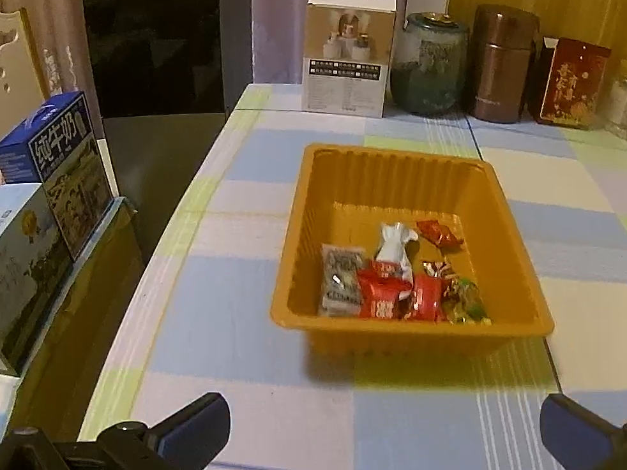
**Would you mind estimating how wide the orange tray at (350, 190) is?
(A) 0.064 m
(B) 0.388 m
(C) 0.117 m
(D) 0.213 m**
D

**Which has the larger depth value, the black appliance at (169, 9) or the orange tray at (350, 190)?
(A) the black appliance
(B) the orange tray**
A

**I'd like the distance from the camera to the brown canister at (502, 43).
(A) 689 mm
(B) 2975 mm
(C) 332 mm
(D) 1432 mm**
A

